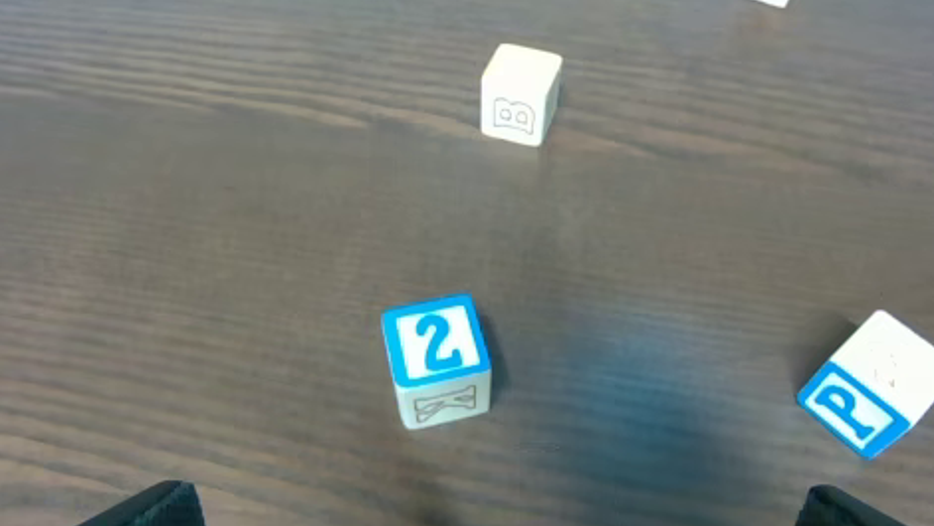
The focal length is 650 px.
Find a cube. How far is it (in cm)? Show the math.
Position in the image: (887, 376)
Endpoints: (835, 433), (919, 337)
Size in pixels = √((919 - 835)² + (433 - 337)²) = 128 px
Actual size ≈ 4.1 cm
Depth = focal length × actual size / size in pixels = 650 × 4.1 / 128 = 20.8 cm
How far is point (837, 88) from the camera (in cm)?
33.2
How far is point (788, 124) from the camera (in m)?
0.315
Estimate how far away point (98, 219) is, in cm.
27.0
